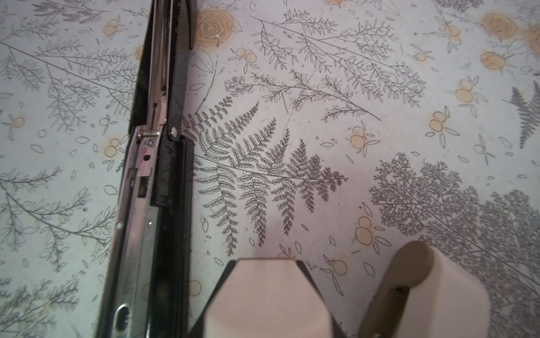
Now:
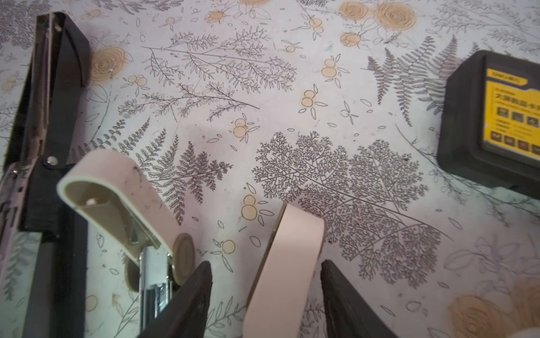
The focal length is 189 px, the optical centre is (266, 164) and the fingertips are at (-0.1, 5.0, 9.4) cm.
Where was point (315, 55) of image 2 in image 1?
[449, 72]
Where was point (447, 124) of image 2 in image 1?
out of view
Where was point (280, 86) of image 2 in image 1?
[406, 99]
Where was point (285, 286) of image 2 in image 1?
out of view
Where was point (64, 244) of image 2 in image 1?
[174, 221]
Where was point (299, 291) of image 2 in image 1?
out of view
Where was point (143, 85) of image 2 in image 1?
[252, 62]
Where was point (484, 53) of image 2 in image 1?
out of view
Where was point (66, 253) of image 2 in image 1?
[175, 230]
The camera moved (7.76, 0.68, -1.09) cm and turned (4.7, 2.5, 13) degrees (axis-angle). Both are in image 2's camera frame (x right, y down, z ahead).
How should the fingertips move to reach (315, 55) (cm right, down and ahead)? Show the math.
In image 1: (449, 72)
Lens distortion: small
Corrected for the turn = (449, 72) rotated by (-4.7, -2.5, -13) degrees = (405, 59)
Shift in x = 405 - 315 = 90 px
Pixels from centre = 405 - 266 = 139 px
Depth = (focal length * move right - pixels from centre * move ahead) / shift = (189 * 7.76 - 139 * (-1.09)) / 90 = (1466.64 - (-151.51)) / 90 = 1618.15 / 90 = 18.0 cm
Right of the camera ≈ 4.7 cm
Down from the camera ≈ -9.7 cm
From the fingertips = (right, down, depth) - fingertips = (4.7, -9.7, 18.0) - (-0.1, 5.0, 9.4) = (4.8, -14.7, 8.6) cm
Between the fingers? no
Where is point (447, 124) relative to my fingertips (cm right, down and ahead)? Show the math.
In image 1: out of view, so can't triangulate
Depth by eye ≈ 13.9 cm
Right of the camera ≈ 13.3 cm
Down from the camera ≈ -2.7 cm
From the fingertips = (right, down, depth) - fingertips = (13.3, -2.7, 13.9) - (-0.1, 5.0, 9.4) = (13.4, -7.7, 4.5) cm
Between the fingers? no
